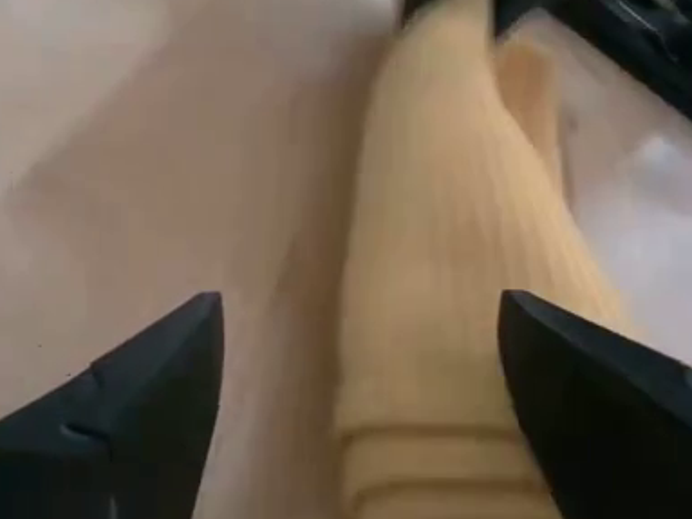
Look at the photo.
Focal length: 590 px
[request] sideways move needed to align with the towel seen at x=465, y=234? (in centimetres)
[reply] right: 3.0
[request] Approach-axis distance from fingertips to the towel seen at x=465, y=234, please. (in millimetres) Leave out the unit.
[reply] 41
